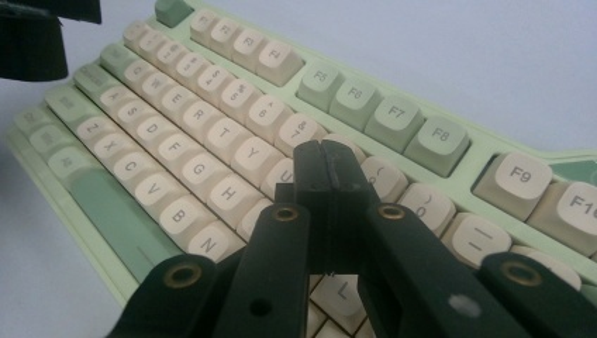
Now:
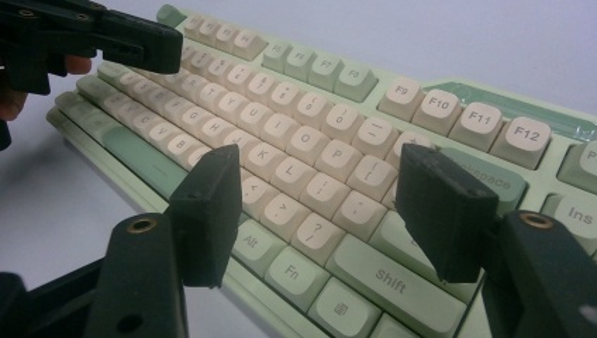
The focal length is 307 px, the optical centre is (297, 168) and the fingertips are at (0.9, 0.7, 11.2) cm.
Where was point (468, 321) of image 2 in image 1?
out of view
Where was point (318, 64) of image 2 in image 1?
[385, 110]
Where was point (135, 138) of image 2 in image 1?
[116, 195]
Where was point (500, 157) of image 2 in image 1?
out of view
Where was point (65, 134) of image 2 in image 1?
[25, 165]
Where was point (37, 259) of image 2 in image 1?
out of view
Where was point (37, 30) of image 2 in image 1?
out of view
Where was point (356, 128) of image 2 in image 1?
[452, 232]
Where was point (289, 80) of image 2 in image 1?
[337, 126]
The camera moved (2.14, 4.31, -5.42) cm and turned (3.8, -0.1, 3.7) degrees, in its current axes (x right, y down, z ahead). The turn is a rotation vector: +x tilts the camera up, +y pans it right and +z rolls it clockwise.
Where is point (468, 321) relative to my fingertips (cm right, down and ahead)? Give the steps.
In image 1: out of view, so can't triangulate
Depth ≈ 10.3 cm
Right of the camera = (x - centre x) × depth / focal length = (468 - 297) × 10.3 / 307 = 5.7 cm
Down from the camera = (y - centre y) × depth / focal length = (321 - 168) × 10.3 / 307 = 5.1 cm
Offset = (right, down, depth) - fingertips = (5.7, 5.1, 10.3) - (0.9, 0.7, 11.2) = (4.8, 4.4, -0.9) cm
Would closing now pinch that exact spot? no
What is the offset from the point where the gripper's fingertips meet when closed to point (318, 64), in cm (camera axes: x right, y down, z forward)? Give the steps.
In image 1: (385, 110)
Lens distortion: small
With the camera's turn undone = (385, 110) rotated by (-3.8, 0.1, -3.7) degrees = (381, 125)
Shift in x = 381 - 318 = 63 px
Pixels from centre = 381 - 297 = 84 px
Depth = (focal length × move right - pixels from centre × move ahead) / shift = (307 × 2.14 - 84 × (-5.42)) / 63 = (656.98 - (-455.28)) / 63 = 1112.26 / 63 = 17.7 cm
Right of the camera = (x - centre x) × depth / focal length = (318 - 297) × 17.7 / 307 = 1.2 cm
Down from the camera = (y - centre y) × depth / focal length = (64 - 168) × 17.7 / 307 = -6.0 cm
Offset = (right, down, depth) - fingertips = (1.2, -6.0, 17.7) - (0.9, 0.7, 11.2) = (0.3, -6.7, 6.5) cm
Would closing now pinch that exact spot? no
